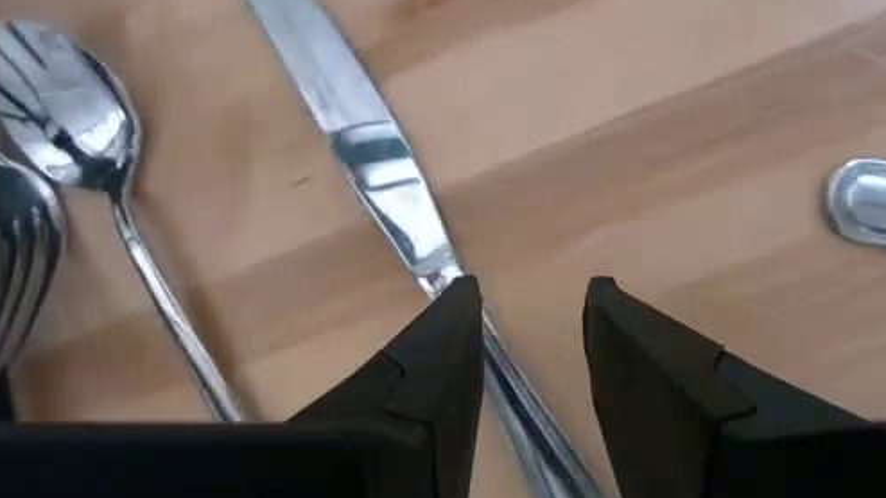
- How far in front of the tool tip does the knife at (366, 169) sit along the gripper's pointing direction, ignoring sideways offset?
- 57 mm.
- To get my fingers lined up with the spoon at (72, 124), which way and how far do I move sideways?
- Left by 127 mm.
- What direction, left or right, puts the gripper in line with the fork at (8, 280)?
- Left.
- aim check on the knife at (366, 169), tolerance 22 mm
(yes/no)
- No.
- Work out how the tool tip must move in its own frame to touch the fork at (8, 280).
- Left by 144 mm, down by 22 mm, forward by 51 mm.
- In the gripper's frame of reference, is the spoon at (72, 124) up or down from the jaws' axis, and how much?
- Up by 20 mm.
